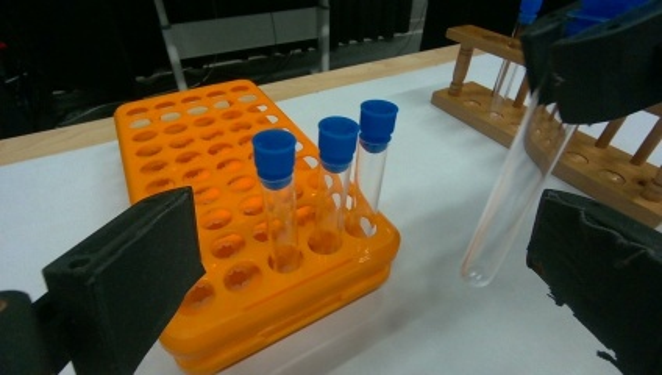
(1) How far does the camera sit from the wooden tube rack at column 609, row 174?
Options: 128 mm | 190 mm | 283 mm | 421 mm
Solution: 283 mm
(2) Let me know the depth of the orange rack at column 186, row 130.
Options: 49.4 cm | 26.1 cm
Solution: 26.1 cm
